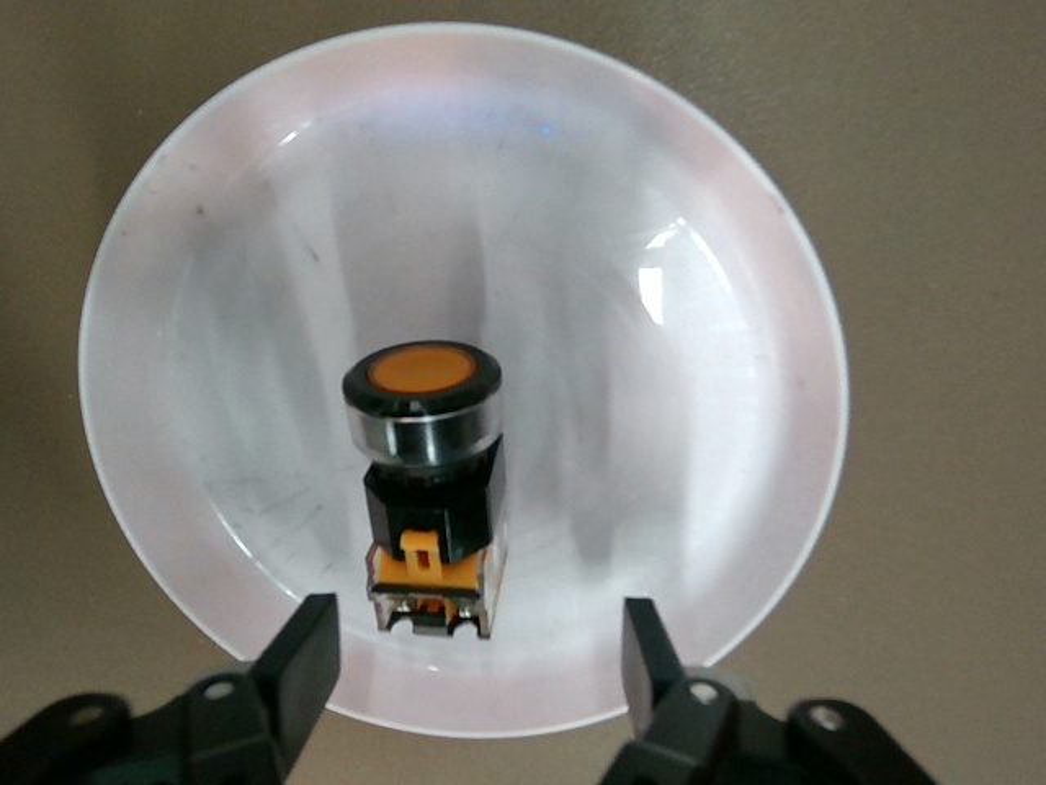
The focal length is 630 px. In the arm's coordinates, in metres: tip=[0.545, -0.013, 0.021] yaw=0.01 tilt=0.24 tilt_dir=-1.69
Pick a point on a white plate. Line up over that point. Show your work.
White plate: at (496, 188)
Where the gripper would land: (490, 580)
Gap right in the picture ≈ 0.004 m
Gap up in the picture ≈ 0.107 m
Picture right, in the arm's axes = (cos(yaw), sin(yaw)) = (cos(0.01), sin(0.01)) = (1.000, 0.010)
Picture up, in the arm's axes = (-sin(yaw), cos(yaw)) = (-0.010, 1.000)
Move = gap right · picture right + gap up · picture up = 0.004 · (1.000, 0.010) + 0.107 · (-0.010, 1.000) = (0.003, 0.107) m
New position = tip + move = (0.545, -0.013) + (0.003, 0.107) = (0.548, 0.094) m
Distance to move = √(0.003² + 0.107²) = 0.107 m
Lined up already (within 0.02 m)? 0.107 ≥ 0.02, so no
